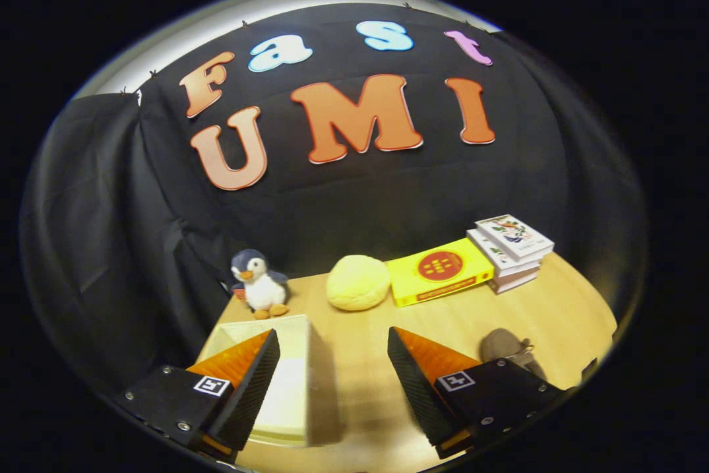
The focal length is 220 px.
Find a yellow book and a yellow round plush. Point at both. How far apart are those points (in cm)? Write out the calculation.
Yellow book: pixel (450, 267), depth ≈ 50.2 cm
Yellow round plush: pixel (360, 277), depth ≈ 49.1 cm
Gap in the image plane ≈ 24.4 cm
Depth gap = 50.2 − 49.1 = 1.1 cm
Straight-line distance = √(gap in the image plane² + depth gap²) = √(24.4² + 1.1²) = 24.4 cm
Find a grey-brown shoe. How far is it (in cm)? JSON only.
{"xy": [500, 345], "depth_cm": 24.8}
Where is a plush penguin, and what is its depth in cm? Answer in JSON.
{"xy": [263, 282], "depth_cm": 56.4}
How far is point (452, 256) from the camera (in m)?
0.533
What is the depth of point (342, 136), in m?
0.582
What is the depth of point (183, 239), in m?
0.789
